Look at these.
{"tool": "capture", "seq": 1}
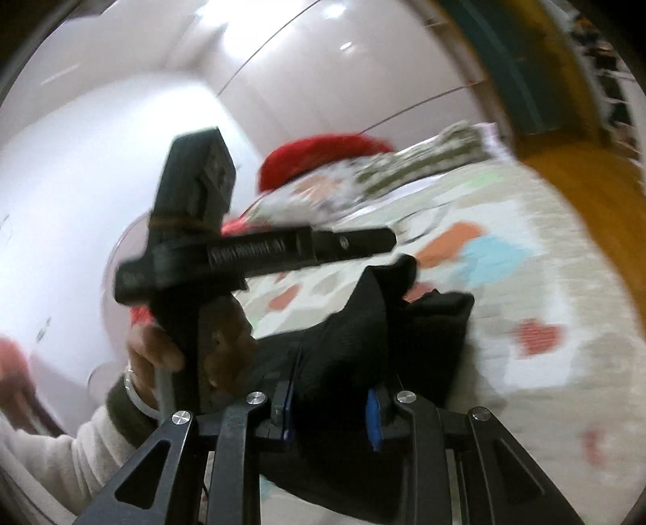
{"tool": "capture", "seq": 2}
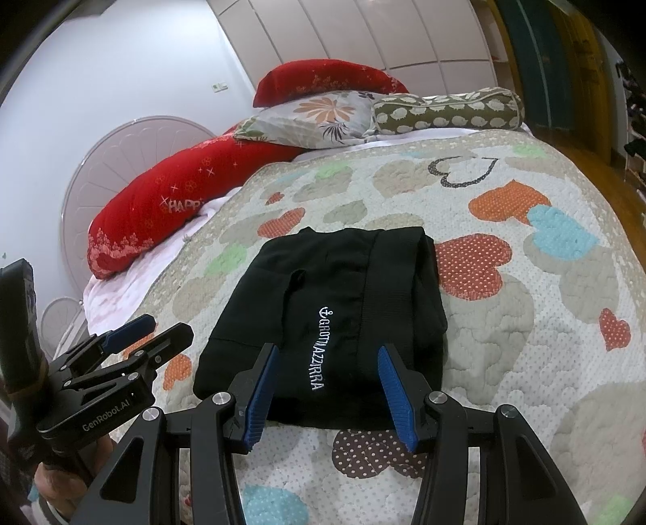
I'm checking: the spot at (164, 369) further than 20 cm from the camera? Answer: Yes
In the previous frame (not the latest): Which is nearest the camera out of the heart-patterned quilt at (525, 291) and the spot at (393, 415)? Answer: The spot at (393, 415), I think.
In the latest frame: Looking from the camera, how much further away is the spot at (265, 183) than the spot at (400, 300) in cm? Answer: Approximately 45.2 cm.
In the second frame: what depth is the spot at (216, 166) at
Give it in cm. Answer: Depth: 67.1 cm.
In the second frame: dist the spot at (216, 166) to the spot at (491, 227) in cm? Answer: I'd say 75.9 cm.
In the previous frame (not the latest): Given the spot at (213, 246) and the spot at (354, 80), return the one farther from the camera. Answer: The spot at (354, 80) lies farther out.
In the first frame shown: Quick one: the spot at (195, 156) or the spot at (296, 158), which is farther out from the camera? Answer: The spot at (296, 158), I'd say.
